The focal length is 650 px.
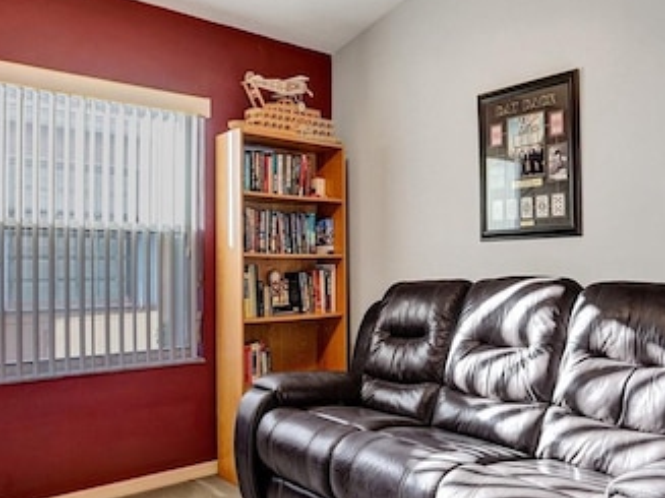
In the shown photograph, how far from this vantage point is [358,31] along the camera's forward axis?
3976mm

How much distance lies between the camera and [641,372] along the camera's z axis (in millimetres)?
2031

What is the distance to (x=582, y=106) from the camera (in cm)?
276

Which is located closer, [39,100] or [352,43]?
[39,100]

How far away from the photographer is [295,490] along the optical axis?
2602 mm

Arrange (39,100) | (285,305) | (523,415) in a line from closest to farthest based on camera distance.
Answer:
(523,415)
(39,100)
(285,305)

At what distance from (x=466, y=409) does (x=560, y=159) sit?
1180 millimetres

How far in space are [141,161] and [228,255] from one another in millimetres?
643

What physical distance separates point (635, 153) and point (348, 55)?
6.77ft

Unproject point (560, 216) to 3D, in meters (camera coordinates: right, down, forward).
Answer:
(1.02, -0.14, 2.82)

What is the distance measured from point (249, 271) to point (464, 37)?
1.67 m

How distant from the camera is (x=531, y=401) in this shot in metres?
2.37

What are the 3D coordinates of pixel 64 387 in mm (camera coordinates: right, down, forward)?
(-1257, 657, 3198)

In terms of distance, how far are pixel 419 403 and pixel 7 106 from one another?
2.25 meters

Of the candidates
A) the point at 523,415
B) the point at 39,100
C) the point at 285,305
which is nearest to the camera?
the point at 523,415

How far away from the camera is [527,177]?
2.96m

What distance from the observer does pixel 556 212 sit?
112 inches

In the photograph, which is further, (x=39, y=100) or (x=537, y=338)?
(x=39, y=100)

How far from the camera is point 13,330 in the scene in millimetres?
3040

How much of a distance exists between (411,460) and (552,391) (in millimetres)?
642

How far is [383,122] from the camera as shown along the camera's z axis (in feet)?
12.5

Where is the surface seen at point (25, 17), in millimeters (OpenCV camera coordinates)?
(-1391, -1060, 3146)
